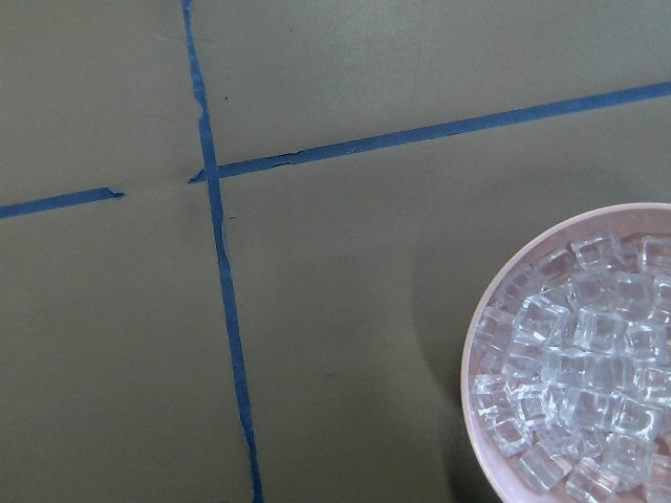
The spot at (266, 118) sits 15 in from the camera.
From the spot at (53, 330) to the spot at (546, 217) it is 16 in.
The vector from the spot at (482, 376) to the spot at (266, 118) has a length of 10 in.
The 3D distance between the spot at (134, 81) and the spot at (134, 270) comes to 6 in.
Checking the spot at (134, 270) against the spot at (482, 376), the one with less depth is the spot at (482, 376).
